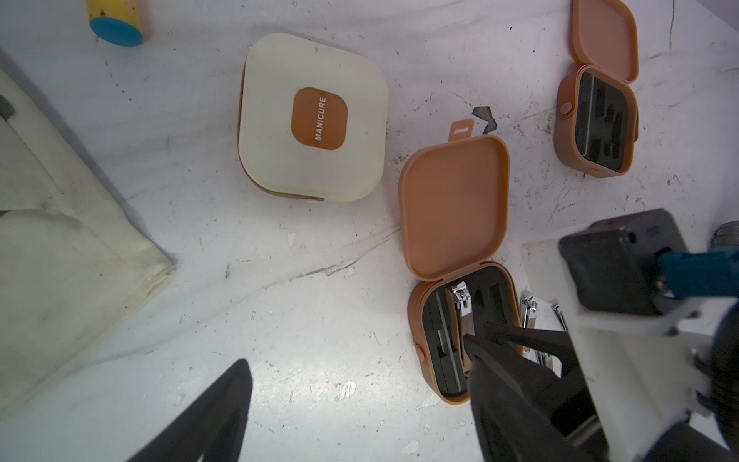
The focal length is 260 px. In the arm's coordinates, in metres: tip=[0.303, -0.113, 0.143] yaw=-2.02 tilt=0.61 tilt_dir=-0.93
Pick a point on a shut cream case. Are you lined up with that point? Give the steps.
Shut cream case: pixel (312, 119)
Spot straight below the gripper: (317, 303)
Offset right in the image ≈ -0.008 m
Offset up in the image ≈ 0.130 m
Image right, in the arm's axes = (cos(yaw), sin(yaw)) = (cos(-2.02), sin(-2.02)) = (-0.434, -0.901)
Image up, in the arm's axes = (-sin(yaw), cos(yaw)) = (0.901, -0.434)
Move = offset right * image right + offset up * image up = -0.008 * (-0.434, -0.901) + 0.130 * (0.901, -0.434) = (0.121, -0.049) m
Target = tip + move = (0.303, -0.113) + (0.121, -0.049) = (0.424, -0.162) m
Distance to move = sqrt(0.121^2 + (-0.049)^2) = 0.131 m
Lined up (within 0.02 m)? 0.131 >= 0.02, so no
